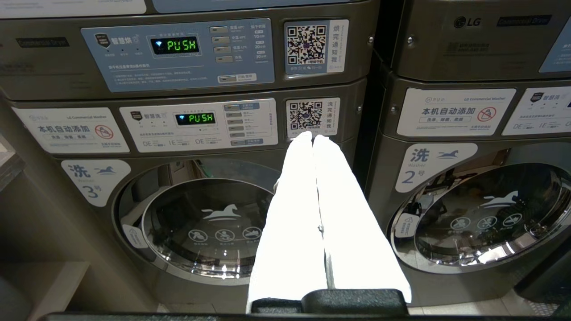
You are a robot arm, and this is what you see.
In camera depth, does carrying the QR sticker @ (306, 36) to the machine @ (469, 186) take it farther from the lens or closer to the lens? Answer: Farther
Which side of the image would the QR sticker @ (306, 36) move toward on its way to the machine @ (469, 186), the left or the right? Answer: Right
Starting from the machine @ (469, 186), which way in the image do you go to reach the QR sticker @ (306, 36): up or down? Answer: Up
